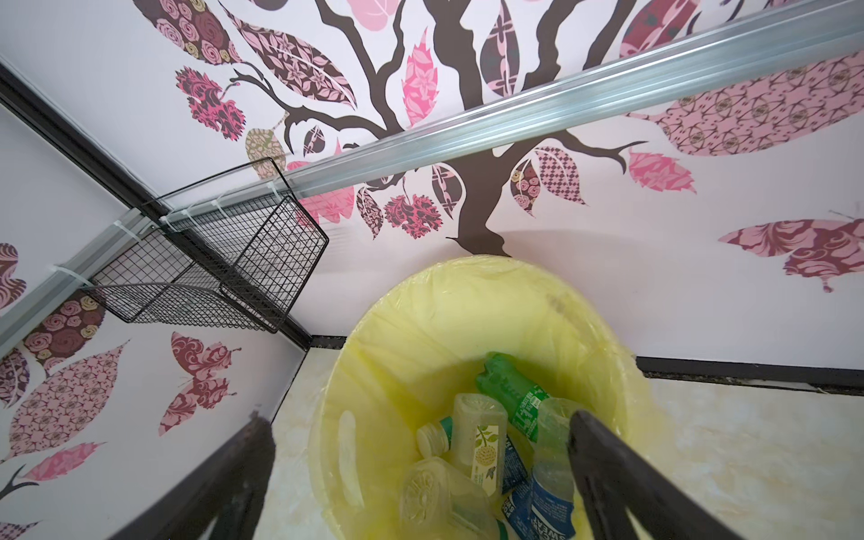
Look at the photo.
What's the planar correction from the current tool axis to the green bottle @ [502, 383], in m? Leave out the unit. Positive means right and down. (0.116, 0.240)
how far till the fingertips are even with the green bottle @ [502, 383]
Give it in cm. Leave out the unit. 23.0
